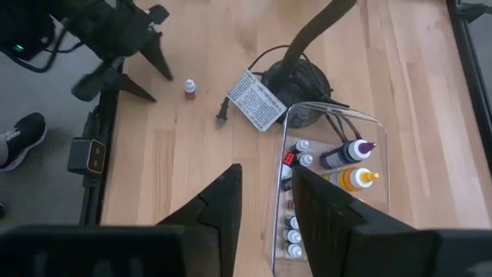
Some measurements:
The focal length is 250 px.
Moving straight along its axis, the tool tip reaches the level of the bottle at <354, 150> after 0.23 m.
With respect to the gripper tips, the lateral displacement of the bottle at <354, 150> is 0.14 m to the right.
From the hand's current position, the red label is to the right.
Measured along the approach axis, the fingertips are short of the red label by 0.28 m.
